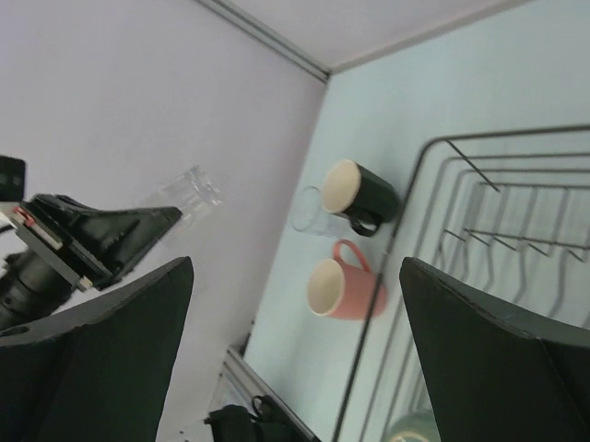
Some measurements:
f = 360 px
which way to slide the pink cup seen at (345, 291) so it lines up with the gripper, left or right in the photo?
Answer: Left.
For the pink cup seen at (345, 291) to reach the green mug, which vertical direction in the image does it need to move?
Answer: Down.
Straight-line check: does the dark cup seen at (361, 196) lie more than 6.2in from the fingertips?
Answer: Yes.
is the green mug right of the gripper?
Answer: Yes.
Compared with the green mug, is the dark cup seen at (361, 196) farther from the camera or closer to it?
Answer: Farther.
If the gripper travels 3in the way it's pointing, do its fingertips pass the point level with the pink cup seen at (345, 291)?
Answer: No.
